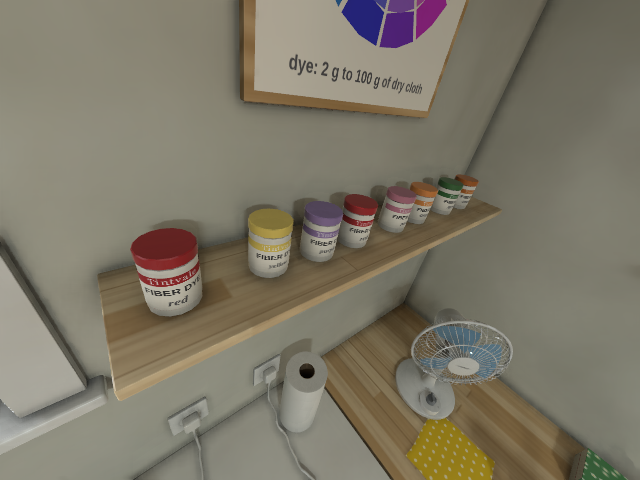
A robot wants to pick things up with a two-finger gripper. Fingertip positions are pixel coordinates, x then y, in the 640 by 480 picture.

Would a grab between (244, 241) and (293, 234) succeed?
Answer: Yes

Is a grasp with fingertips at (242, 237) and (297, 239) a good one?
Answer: Yes

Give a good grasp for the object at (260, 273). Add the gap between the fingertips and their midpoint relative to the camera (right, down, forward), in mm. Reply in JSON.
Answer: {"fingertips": [[241, 235], [298, 239]], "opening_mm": 81, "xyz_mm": [-71, -3, 366]}

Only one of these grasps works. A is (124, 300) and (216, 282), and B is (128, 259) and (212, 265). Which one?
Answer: B

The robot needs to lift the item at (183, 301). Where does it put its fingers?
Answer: [[124, 274], [208, 257]]

